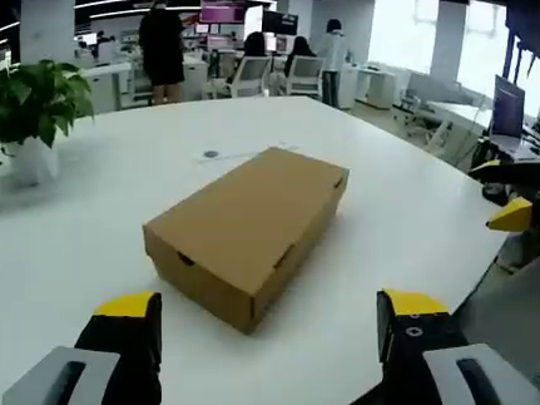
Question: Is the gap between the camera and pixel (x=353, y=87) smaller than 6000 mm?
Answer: yes

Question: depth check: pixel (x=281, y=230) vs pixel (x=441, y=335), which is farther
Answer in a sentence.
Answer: Pixel (x=281, y=230) is deeper.

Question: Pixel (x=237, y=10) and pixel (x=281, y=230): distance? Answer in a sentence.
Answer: The distance is about 3695 mm.

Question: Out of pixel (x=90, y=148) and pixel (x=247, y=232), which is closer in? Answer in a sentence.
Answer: Pixel (x=247, y=232) is closest.

